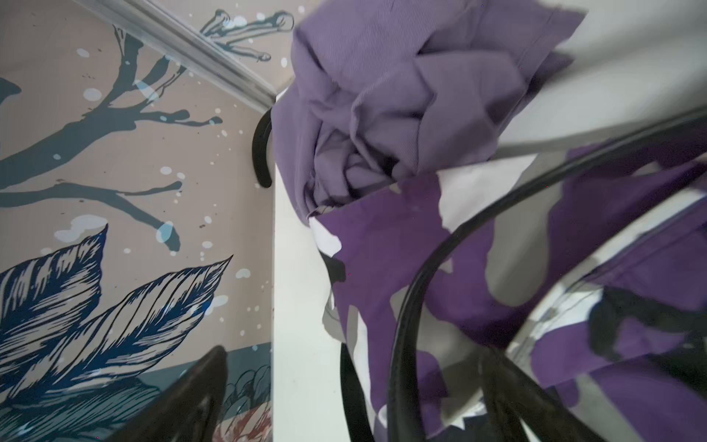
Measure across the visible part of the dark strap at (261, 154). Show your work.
Real span ≈ 12.5 cm
Edge pixels: (261, 117), (262, 186)
Span in pixels = √((262 − 261)² + (186 − 117)²) = 69 px
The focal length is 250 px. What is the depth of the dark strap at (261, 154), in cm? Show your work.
Distance from the camera = focal length × real span / span in pixels = 250 × 12.5 / 69 = 45.3 cm
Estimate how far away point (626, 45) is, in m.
0.20
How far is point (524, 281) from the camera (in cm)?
17.3
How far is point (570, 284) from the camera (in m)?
0.14
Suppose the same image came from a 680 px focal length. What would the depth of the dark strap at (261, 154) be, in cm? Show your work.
Distance from the camera = focal length × real span / span in pixels = 680 × 12.5 / 69 = 123.2 cm
